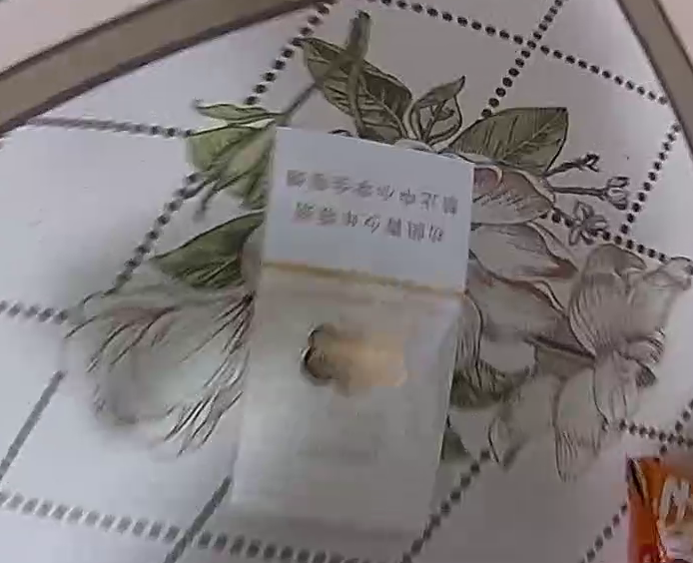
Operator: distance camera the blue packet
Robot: I can't tell, because I don't see any blue packet.
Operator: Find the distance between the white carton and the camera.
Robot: roughly 6.3 inches
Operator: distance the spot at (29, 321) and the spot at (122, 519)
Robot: roughly 2.5 inches
